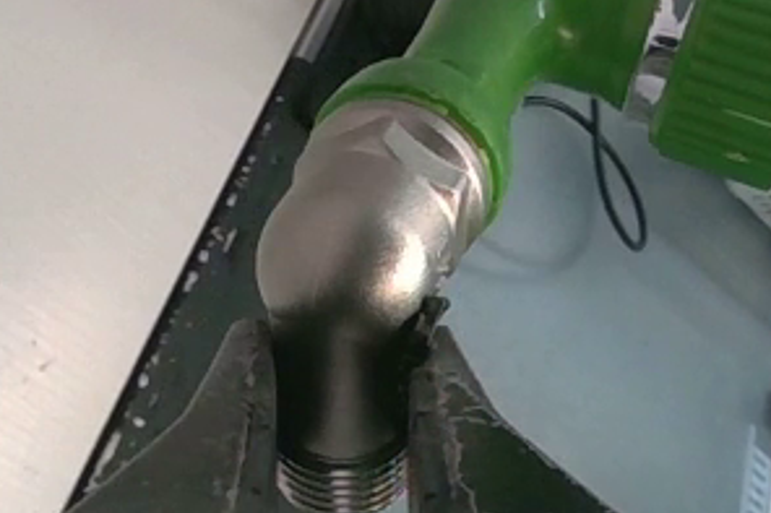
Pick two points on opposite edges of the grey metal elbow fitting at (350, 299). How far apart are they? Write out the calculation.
Actual size ≈ 5.1 cm
Edges: (288, 498), (412, 105)
Size in the image = √((412 - 288)² + (498 - 105)²) = 412 px
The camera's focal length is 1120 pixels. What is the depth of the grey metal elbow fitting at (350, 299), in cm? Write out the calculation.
Depth = focal length · actual size / size in the image = 1120 · 5.1 / 412 = 13.9 cm
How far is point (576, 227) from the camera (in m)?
0.72
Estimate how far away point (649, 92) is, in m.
0.17
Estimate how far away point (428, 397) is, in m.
0.11
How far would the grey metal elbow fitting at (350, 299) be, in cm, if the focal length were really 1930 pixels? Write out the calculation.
Depth = focal length · actual size / size in the image = 1930 · 5.1 / 412 = 23.9 cm
